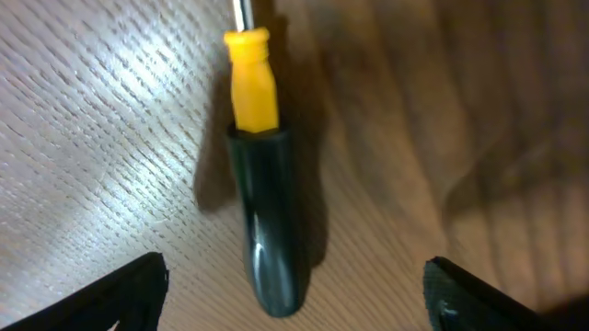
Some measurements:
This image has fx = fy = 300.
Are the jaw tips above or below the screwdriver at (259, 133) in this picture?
Below
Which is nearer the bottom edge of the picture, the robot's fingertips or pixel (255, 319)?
Pixel (255, 319)
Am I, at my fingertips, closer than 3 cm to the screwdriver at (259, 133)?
No
